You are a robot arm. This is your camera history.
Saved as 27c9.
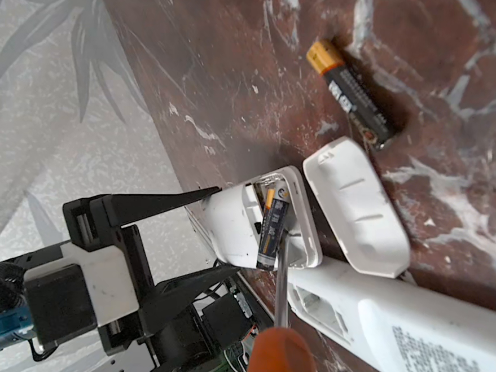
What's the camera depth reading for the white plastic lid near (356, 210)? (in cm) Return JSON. {"estimate_cm": 17.1}
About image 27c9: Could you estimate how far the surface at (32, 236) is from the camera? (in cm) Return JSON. {"estimate_cm": 72.6}
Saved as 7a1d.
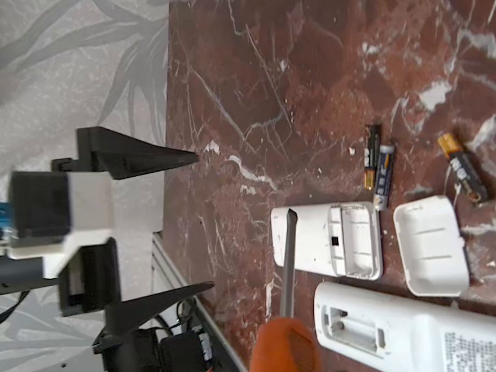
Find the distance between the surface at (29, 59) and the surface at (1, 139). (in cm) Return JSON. {"estimate_cm": 13.3}
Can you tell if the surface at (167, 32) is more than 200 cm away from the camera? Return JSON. {"estimate": false}
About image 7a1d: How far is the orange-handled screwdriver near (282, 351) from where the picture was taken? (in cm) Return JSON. {"estimate_cm": 9.3}
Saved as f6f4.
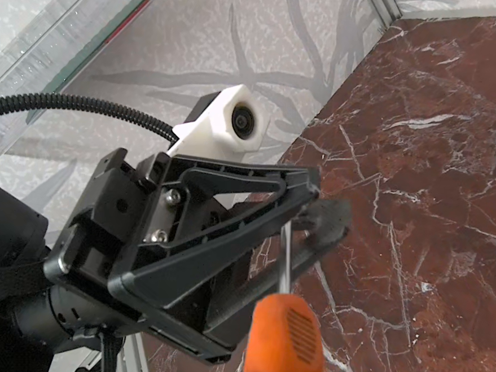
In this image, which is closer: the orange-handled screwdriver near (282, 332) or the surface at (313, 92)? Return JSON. {"estimate": "orange-handled screwdriver near (282, 332)"}
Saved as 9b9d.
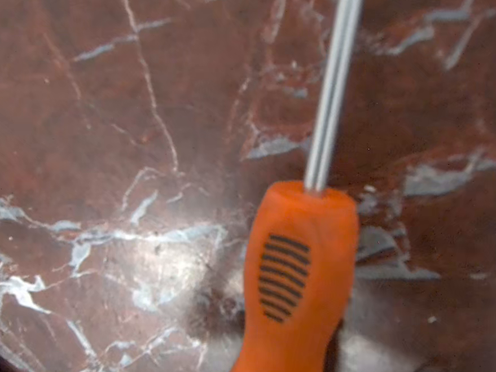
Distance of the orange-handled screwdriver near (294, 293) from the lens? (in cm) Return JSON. {"estimate_cm": 7.4}
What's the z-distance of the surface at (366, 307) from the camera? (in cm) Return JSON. {"estimate_cm": 9.1}
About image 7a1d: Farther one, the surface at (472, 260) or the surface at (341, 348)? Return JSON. {"estimate": "surface at (341, 348)"}
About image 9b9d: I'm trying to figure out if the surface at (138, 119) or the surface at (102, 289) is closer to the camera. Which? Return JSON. {"estimate": "surface at (138, 119)"}
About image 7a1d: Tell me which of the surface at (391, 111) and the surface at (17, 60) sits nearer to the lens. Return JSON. {"estimate": "surface at (391, 111)"}
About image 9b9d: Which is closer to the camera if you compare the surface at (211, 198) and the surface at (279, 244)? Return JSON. {"estimate": "surface at (279, 244)"}
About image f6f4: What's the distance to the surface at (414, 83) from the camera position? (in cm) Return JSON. {"estimate_cm": 56.4}
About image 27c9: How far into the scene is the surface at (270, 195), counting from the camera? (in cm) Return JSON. {"estimate_cm": 21.6}
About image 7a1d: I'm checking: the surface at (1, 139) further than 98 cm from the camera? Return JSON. {"estimate": false}
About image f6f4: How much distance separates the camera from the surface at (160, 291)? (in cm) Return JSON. {"estimate_cm": 15.1}
